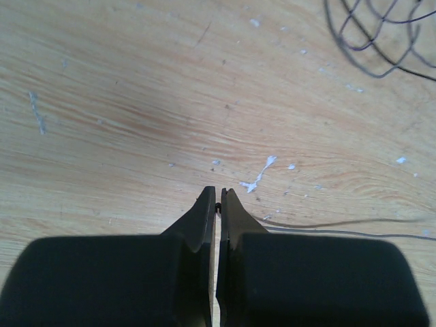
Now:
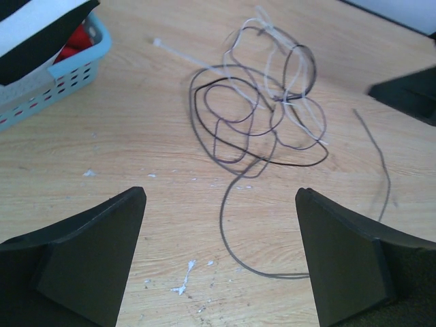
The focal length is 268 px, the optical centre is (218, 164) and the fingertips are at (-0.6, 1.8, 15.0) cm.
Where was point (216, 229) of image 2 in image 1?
[309, 127]
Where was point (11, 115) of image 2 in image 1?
out of view
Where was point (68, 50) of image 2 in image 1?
out of view
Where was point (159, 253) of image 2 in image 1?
[238, 132]
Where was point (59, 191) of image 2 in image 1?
out of view
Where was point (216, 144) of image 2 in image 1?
[347, 23]
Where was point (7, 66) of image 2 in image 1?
out of view
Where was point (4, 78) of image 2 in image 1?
out of view
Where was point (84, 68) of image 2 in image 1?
out of view
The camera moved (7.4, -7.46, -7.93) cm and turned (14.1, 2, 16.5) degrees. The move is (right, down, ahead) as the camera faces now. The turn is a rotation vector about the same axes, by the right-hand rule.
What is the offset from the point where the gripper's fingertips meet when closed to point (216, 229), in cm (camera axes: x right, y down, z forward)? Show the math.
Match in image 1: (309, 127)
Lens distortion: small
Corrected for the turn = (309, 127) rotated by (-14.1, -2, -16.5) degrees = (293, 170)
Disparity in x = 293 - 216 = 77 px
Pixels from centre = 293 - 218 = 75 px
Depth = (focal length * move right - pixels from centre * move ahead) / disparity = (268 * 7.4 - 75 * (-7.93)) / 77 = (1983.2 - (-594.75)) / 77 = 2577.95 / 77 = 33.5 cm
Right of the camera = (x - centre x) * depth / focal length = (216 - 218) * 33.5 / 268 = -0.2 cm
Down from the camera = (y - centre y) * depth / focal length = (229 - 164) * 33.5 / 268 = 8.1 cm
Offset = (right, down, depth) - fingertips = (-0.2, 8.1, 33.5) - (-0.6, 1.8, 15.0) = (0.4, 6.3, 18.5) cm
Would the fingertips close on that exact spot? no
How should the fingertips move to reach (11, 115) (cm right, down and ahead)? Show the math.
Match in image 1: out of view, so can't triangulate
Estimated depth: about 24.2 cm
Right of the camera: about -19.0 cm
Down from the camera: about -4.5 cm
Offset = (right, down, depth) - fingertips = (-19.0, -4.5, 24.2) - (-0.6, 1.8, 15.0) = (-18.4, -6.3, 9.2) cm
Would the fingertips close on that exact spot? no
